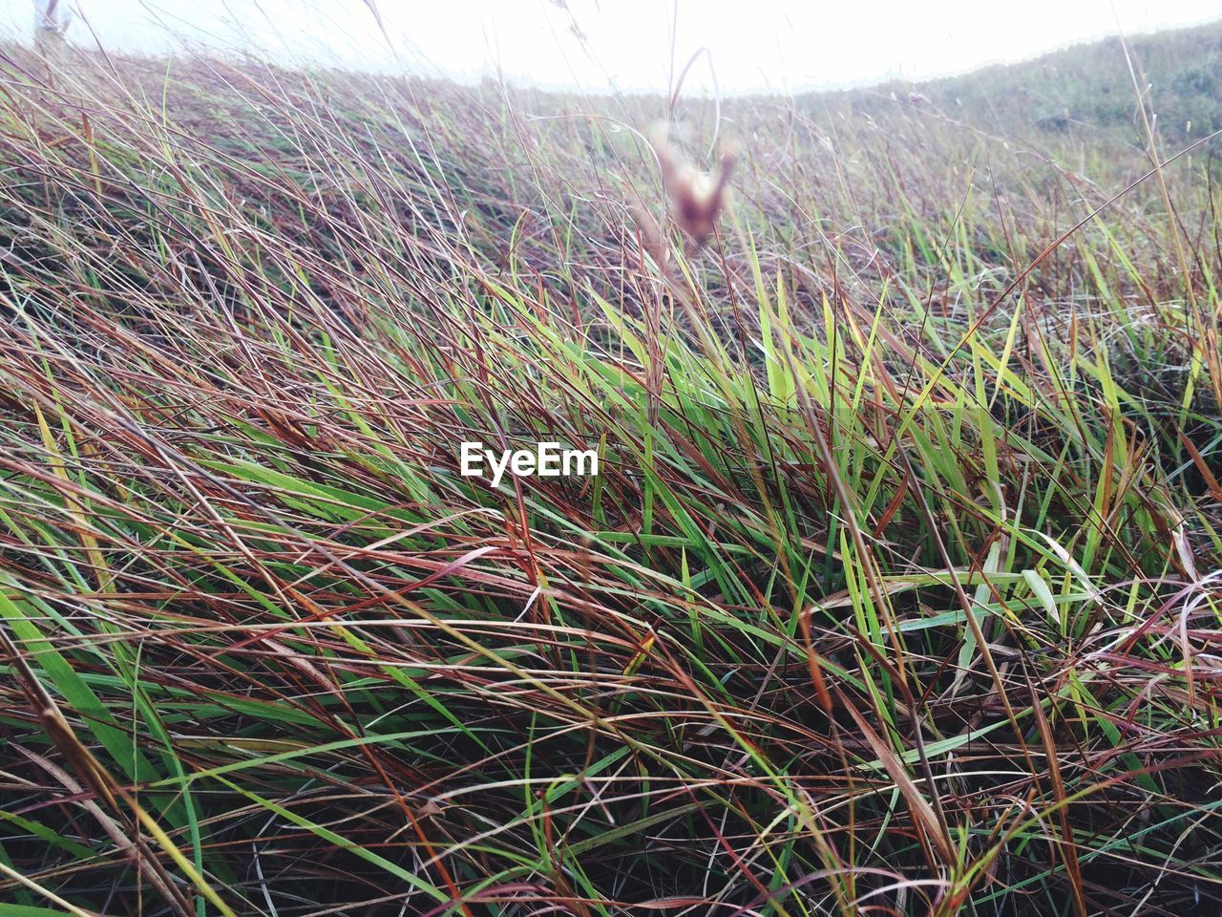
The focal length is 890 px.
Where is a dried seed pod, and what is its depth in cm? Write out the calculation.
Location: (693, 190)
Edges: (663, 131), (711, 235)
Span in pixels = √((711 − 663)² + (235 − 131)²) = 115 px
True span ≈ 2.2 cm
Distance from the camera = focal length × true span / span in pixels = 890 × 2.2 / 115 = 17.0 cm
